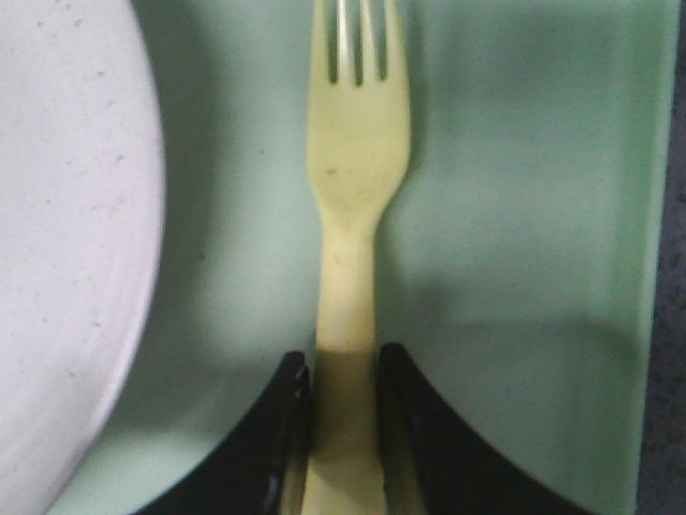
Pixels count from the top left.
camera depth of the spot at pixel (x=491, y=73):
129 millimetres
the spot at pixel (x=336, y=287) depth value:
117 millimetres
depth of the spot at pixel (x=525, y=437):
128 millimetres
